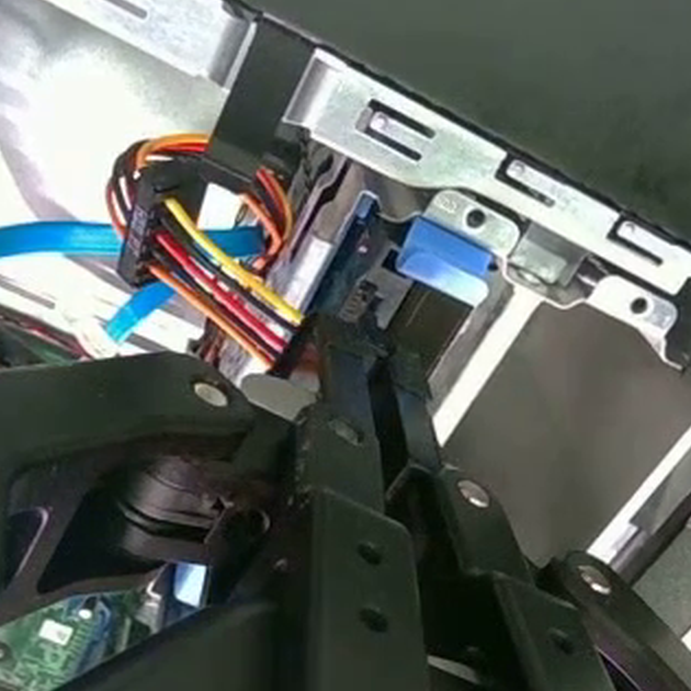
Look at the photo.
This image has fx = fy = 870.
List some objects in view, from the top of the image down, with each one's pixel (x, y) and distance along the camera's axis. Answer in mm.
1. blue plastic latch: [433, 255]; 153 mm
2. multicolored power cable: [233, 295]; 166 mm

